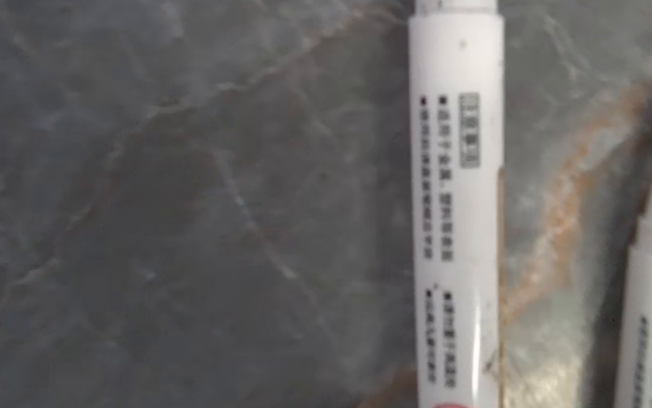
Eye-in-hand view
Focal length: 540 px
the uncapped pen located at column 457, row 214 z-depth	7.5 centimetres
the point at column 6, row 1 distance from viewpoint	8.7 centimetres
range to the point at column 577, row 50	8.5 centimetres
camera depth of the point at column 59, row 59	8.8 centimetres
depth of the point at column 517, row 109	8.6 centimetres
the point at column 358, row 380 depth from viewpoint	9.3 centimetres
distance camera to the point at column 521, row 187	8.8 centimetres
